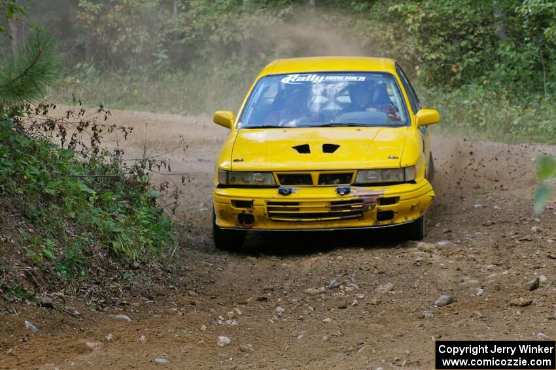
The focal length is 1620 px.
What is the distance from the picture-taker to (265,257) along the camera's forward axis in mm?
14570

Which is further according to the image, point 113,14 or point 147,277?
point 113,14

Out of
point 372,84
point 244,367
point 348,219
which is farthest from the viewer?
point 372,84

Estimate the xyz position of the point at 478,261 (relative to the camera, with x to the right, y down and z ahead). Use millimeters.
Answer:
(1646, 628, 13273)

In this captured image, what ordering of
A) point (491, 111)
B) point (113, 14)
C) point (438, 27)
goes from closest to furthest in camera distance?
1. point (491, 111)
2. point (438, 27)
3. point (113, 14)

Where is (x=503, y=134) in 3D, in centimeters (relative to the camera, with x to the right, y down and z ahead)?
(386, -86, 2767)

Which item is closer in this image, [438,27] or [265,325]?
[265,325]

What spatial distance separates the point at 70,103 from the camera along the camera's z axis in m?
32.8

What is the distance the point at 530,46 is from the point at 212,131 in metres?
7.51

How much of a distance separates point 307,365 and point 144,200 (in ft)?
20.5

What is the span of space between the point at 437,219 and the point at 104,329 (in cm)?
716

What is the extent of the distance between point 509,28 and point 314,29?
939cm

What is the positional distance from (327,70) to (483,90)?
16.3 meters

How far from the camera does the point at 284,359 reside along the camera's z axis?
30.3 feet

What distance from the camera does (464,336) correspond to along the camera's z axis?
30.5 ft

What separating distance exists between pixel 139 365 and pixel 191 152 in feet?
62.5

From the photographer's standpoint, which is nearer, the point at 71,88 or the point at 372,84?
the point at 372,84

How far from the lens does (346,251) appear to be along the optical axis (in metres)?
14.3

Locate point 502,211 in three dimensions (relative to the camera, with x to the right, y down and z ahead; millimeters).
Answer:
(2300, 274, 16547)

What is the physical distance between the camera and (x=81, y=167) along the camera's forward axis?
48.1 ft

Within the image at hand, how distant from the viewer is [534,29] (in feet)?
115

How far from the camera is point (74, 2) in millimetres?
45719

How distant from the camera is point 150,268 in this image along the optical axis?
41.3ft
